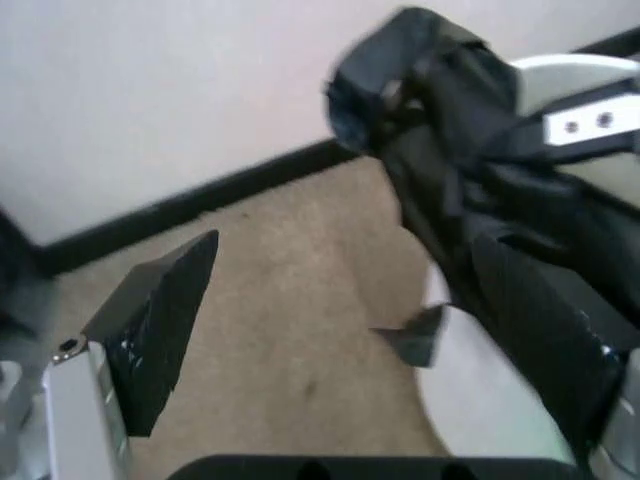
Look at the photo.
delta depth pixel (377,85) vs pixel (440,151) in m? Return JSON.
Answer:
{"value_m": 0.070}
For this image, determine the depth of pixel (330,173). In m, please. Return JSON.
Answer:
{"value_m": 0.659}
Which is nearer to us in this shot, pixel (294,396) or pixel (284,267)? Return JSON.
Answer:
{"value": "pixel (294,396)"}
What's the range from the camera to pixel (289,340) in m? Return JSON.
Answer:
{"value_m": 0.484}
